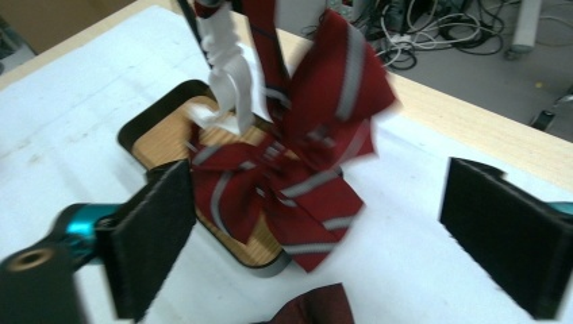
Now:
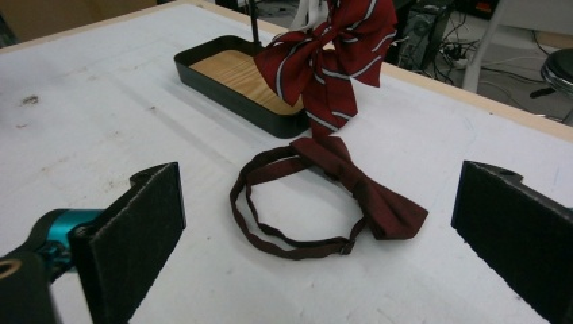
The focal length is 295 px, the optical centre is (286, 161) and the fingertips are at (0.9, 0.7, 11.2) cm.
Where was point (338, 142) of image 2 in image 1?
[335, 299]
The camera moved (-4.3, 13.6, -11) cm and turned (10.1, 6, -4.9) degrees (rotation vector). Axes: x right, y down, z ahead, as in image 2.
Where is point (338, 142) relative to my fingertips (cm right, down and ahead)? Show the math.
Match in image 1: (335, 299)
Lens distortion: small
With the camera's turn undone = (335, 299) rotated by (-10.1, -6, 4.9) degrees = (292, 370)
Parallax in y = 370 - 142 = 228 px
Pixels from centre = 370 - 161 = 209 px
Depth = (focal length * move down - pixels from centre * move ahead) / parallax = (295 * 13.6 - 209 * (-11)) / 228 = (4012 - (-2299)) / 228 = 6311 / 228 = 27.7 cm
Right of the camera = (x - centre x) * depth / focal length = (338 - 286) * 27.7 / 295 = 4.9 cm
Down from the camera = (y - centre y) * depth / focal length = (142 - 161) * 27.7 / 295 = -1.8 cm
From the fingertips = (right, down, depth) - fingertips = (4.9, -1.8, 27.7) - (0.9, 0.7, 11.2) = (4.0, -2.5, 16.5) cm
Would closing now pinch that exact spot? no
